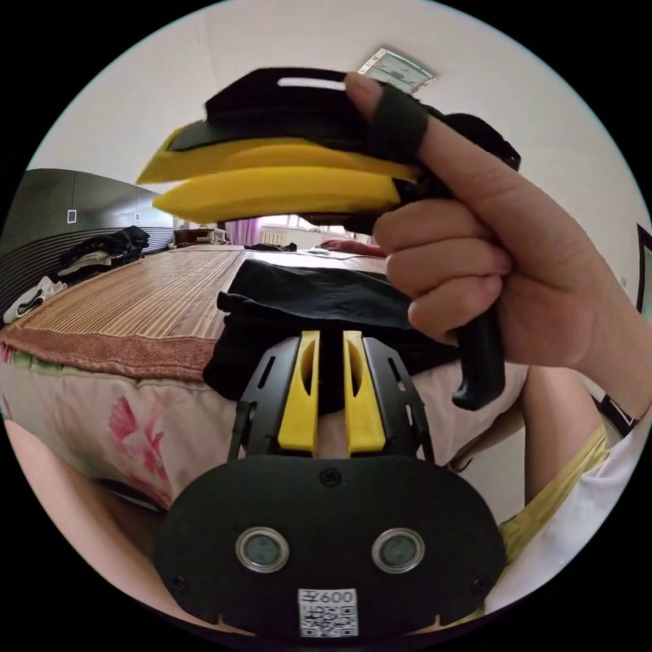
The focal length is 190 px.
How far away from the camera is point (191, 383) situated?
166mm

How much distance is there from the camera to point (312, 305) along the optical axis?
32.6cm

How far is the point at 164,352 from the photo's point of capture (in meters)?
0.184

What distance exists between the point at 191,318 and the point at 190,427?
0.686 feet

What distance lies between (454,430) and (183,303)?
0.562m

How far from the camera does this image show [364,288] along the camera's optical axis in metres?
0.421

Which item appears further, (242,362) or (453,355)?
(453,355)

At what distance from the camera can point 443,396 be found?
254mm

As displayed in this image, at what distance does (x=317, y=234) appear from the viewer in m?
5.158

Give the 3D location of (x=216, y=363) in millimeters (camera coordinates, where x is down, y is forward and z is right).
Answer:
(29, 167, -111)

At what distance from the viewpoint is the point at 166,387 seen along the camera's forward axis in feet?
0.493

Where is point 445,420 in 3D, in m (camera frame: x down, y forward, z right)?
(0.131, 0.240, 0.173)

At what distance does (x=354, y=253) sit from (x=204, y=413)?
224.1 centimetres

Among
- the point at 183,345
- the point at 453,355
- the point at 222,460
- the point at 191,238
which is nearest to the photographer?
the point at 222,460

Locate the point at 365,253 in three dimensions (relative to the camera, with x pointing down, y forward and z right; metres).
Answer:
(-0.948, 2.141, 0.419)

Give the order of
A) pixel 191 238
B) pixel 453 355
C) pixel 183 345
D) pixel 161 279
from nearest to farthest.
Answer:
1. pixel 183 345
2. pixel 453 355
3. pixel 161 279
4. pixel 191 238

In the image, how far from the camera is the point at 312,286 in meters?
0.394

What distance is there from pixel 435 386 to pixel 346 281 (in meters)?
0.303

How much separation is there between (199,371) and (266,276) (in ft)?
0.856

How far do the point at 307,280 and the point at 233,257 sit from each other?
2.902 ft

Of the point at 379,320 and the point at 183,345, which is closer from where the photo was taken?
the point at 183,345

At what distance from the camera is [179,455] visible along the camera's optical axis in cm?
12.0
